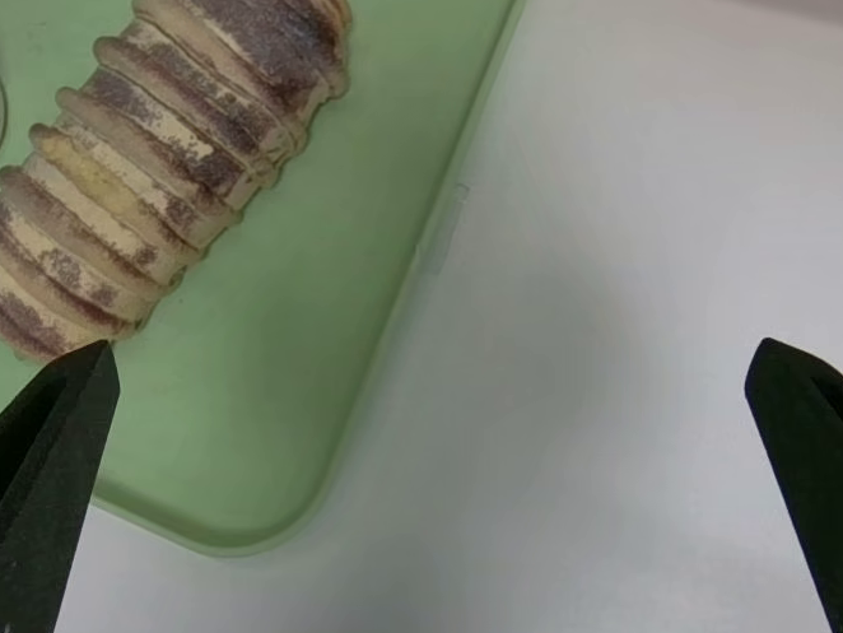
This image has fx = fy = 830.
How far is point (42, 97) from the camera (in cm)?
30.1
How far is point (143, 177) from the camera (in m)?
0.247
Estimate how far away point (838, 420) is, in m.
0.096
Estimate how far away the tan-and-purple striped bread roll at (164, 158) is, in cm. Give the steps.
Physical span ≈ 6.2 cm
Edge pixels: (79, 87), (237, 219)
Span in the image = √((237 − 79)² + (219 − 87)²) = 206 px
Distance from the camera = focal length × physical span ÷ span in the image = 830 × 6.2 ÷ 206 = 25.0 cm
